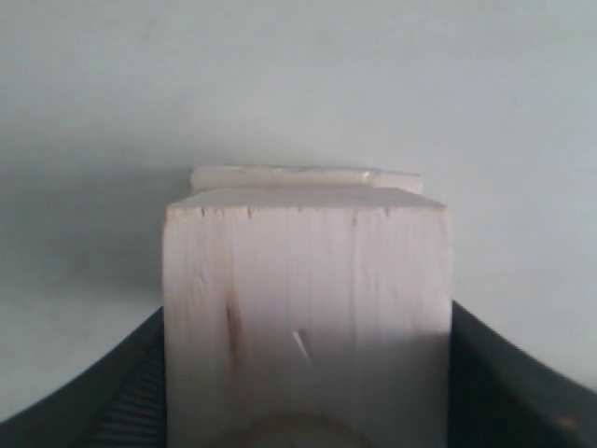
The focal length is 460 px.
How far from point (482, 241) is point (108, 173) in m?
0.193

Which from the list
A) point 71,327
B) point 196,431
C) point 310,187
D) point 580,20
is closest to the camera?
point 196,431

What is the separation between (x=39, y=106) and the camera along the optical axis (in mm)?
236

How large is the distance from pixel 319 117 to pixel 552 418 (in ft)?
0.595

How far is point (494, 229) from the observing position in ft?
0.755

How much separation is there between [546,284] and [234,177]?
0.170 metres

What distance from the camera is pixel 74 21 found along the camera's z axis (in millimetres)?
230

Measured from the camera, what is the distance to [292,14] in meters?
0.224

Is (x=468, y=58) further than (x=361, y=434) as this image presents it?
Yes

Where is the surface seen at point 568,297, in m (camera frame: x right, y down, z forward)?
(0.136, 0.045, 0.232)

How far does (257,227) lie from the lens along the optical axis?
0.098 meters

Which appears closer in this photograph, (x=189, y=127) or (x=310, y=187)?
(x=310, y=187)

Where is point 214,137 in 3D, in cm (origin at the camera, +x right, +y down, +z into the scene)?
(-4.2, -3.5, 23.3)

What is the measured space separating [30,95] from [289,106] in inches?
5.19

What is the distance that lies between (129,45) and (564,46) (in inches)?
8.26

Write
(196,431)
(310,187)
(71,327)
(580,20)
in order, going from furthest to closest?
(71,327) > (580,20) > (310,187) > (196,431)

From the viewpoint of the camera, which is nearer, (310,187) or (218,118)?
(310,187)

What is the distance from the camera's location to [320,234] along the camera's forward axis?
98 mm

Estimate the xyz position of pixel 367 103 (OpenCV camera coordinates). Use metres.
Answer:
(0.035, -0.051, 0.227)

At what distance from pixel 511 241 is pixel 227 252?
18.0 cm

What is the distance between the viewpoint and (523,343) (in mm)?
236

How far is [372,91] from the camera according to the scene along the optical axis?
226 mm

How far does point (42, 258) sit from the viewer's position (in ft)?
0.801
